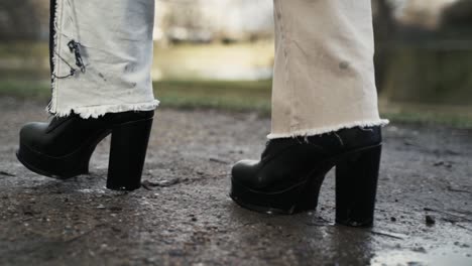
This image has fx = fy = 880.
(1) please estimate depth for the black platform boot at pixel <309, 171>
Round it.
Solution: roughly 1.4 m
